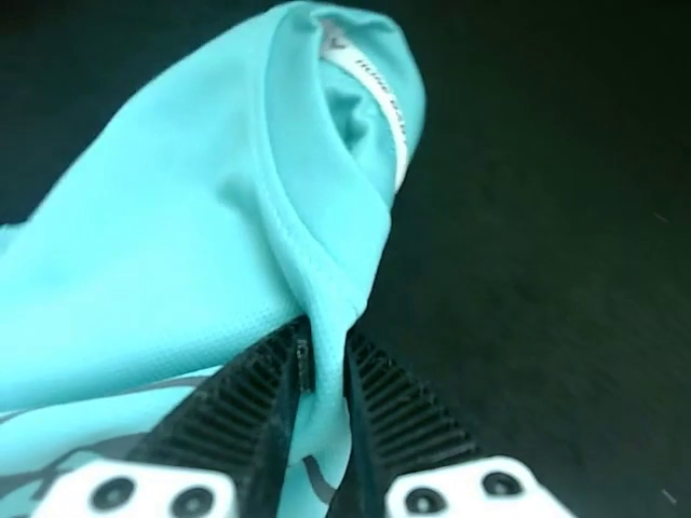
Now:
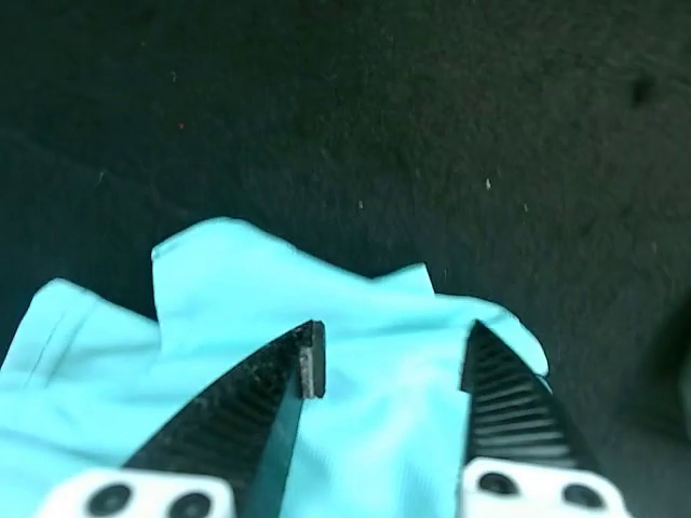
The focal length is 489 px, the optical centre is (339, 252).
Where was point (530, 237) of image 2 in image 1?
out of view
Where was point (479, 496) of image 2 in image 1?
on the gripper
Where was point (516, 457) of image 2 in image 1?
on the gripper
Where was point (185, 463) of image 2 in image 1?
on the gripper
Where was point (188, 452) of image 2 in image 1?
on the gripper
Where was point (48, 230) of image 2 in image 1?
hidden
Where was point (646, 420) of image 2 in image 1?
out of view
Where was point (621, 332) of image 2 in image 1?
out of view
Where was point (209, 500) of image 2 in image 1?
on the gripper
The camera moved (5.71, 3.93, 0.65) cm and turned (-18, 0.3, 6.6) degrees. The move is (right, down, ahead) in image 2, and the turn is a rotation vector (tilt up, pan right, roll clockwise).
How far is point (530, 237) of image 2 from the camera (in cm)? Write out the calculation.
Same point in image 1: out of view, so can't triangulate
Depth by eye ≈ 18.7 cm
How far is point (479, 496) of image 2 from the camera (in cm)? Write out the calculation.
Same point in image 1: it moves with the camera, so can't triangulate
Depth by eye ≈ 7.3 cm
